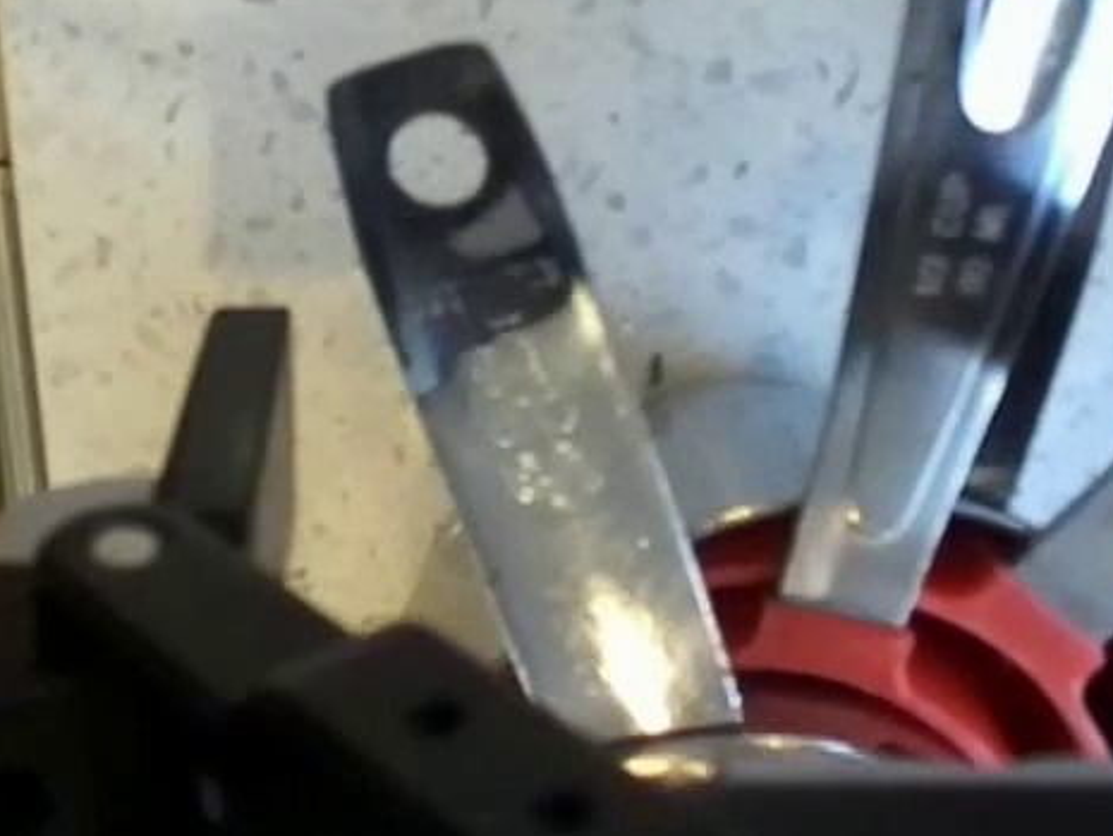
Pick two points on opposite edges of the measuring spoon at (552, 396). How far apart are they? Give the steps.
Real size ≈ 1.8 cm
Edge pixels: (431, 443), (619, 371)
Size in pixels = √((619 − 431)² + (443 − 371)²) = 201 px
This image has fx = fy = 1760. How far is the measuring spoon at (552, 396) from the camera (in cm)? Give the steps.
Distance from the camera = focal length × real size / size in pixels = 1760 × 1.8 / 201 = 15.8 cm
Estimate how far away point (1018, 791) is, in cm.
9.5
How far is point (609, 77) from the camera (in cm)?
20.1
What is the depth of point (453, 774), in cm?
8.7
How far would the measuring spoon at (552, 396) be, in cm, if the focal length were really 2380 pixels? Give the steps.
Distance from the camera = focal length × real size / size in pixels = 2380 × 1.8 / 201 = 21.3 cm
